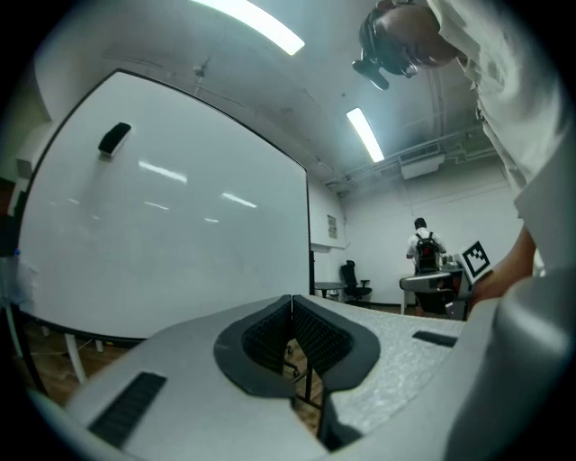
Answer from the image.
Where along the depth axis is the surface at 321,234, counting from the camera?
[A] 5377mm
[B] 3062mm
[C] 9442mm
B
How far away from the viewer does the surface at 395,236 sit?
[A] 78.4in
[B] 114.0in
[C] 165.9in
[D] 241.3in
B
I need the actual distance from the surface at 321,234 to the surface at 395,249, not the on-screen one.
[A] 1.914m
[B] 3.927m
A
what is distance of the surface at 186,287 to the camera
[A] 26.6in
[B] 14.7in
B
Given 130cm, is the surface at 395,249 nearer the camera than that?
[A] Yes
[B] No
B
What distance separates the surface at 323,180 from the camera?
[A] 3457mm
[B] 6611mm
A
